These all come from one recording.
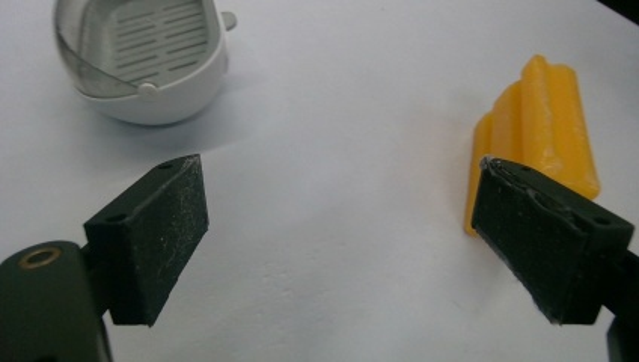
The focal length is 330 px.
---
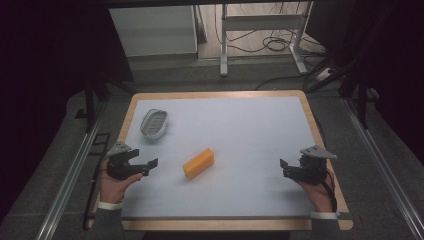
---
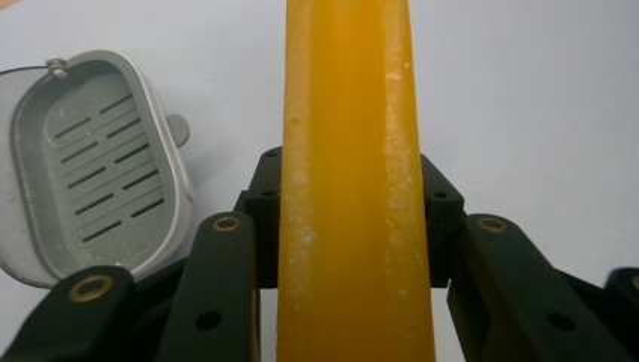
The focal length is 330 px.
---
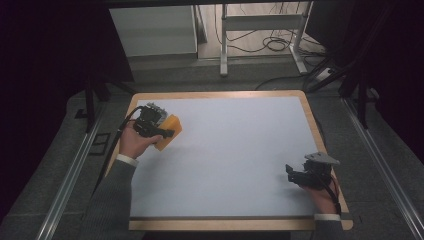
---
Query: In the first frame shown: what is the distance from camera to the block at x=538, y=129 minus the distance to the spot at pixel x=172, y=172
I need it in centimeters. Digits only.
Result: 8.2
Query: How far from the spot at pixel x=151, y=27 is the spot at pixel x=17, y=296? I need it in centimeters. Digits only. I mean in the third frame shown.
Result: 19.5
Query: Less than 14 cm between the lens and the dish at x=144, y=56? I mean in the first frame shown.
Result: Nope.
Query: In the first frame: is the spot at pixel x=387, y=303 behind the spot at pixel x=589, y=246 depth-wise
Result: Yep.
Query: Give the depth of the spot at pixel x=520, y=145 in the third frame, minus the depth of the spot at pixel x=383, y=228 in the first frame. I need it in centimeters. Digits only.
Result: 4.5
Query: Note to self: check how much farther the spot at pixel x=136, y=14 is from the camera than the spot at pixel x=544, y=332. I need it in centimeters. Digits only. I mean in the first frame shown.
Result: 4.9
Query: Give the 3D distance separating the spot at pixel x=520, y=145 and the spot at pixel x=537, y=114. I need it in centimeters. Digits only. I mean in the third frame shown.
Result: 3.2
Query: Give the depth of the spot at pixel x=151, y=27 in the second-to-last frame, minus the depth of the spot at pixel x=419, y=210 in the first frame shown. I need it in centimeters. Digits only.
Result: 3.3
